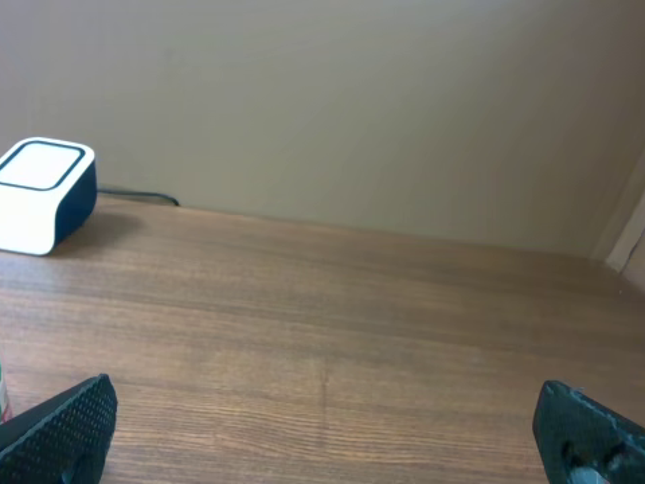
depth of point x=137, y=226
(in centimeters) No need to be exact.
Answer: 54 centimeters
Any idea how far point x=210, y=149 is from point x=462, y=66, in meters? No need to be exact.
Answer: 0.35 meters
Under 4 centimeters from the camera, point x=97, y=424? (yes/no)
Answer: no
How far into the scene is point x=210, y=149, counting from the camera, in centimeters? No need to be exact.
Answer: 59 centimeters
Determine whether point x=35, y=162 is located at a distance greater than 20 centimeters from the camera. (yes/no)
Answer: yes
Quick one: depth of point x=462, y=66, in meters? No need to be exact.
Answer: 0.55 meters
